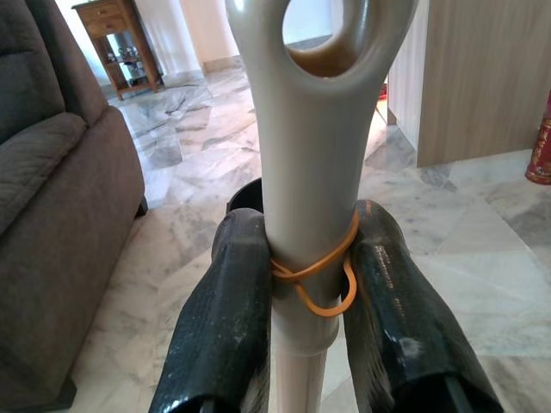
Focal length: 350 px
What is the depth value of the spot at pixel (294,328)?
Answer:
approx. 95 mm
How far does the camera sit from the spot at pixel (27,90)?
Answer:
approx. 951 mm
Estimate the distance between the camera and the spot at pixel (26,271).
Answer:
approx. 814 mm
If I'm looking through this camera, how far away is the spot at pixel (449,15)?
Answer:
approx. 1068 mm
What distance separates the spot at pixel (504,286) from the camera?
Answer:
approx. 941 mm
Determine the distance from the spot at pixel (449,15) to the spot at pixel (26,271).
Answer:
approx. 1357 mm
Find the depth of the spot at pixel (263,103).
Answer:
approx. 62 mm
